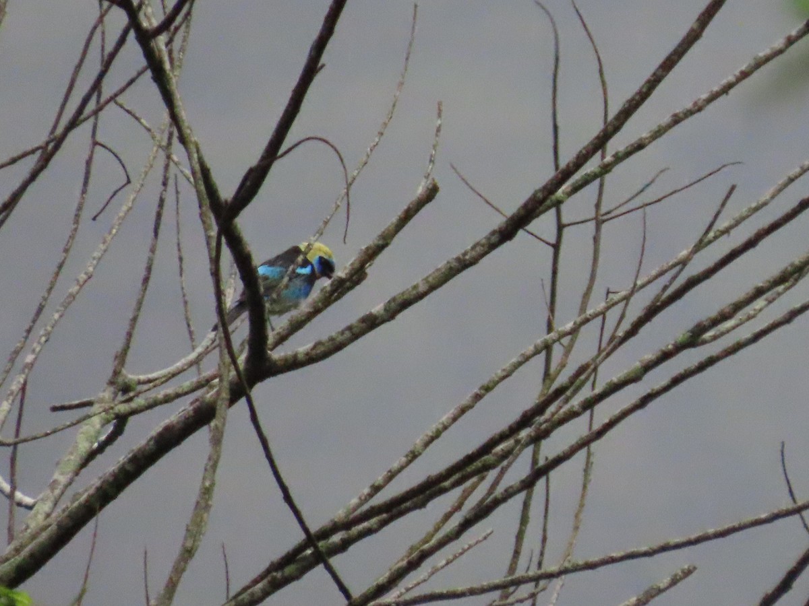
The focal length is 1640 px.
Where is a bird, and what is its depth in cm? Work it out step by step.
Pixel: (294, 283)
Opposite edges: (227, 322), (330, 250)
Apparent size = sqrt((330 - 227)^2 + (322 - 250)^2) = 126 px
Physical size: about 12.0 cm
Depth = focal length * physical size / apparent size = 1640 * 12.0 / 126 = 156.2 cm
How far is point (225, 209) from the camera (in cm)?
69.0
